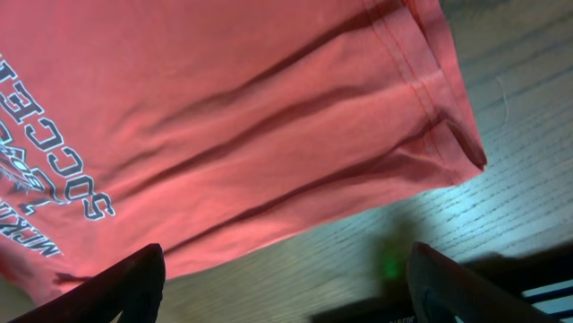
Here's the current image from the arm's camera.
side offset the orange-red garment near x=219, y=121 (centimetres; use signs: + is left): 5.2
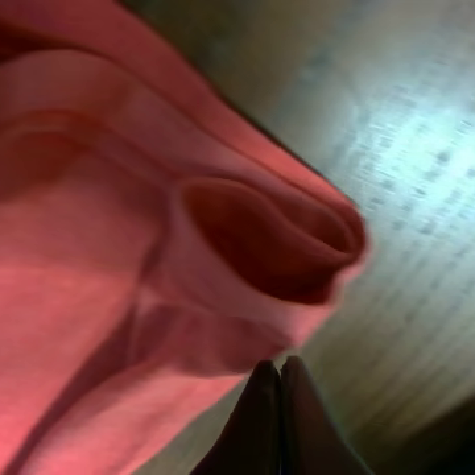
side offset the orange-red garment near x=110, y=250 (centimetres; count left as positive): 3.9
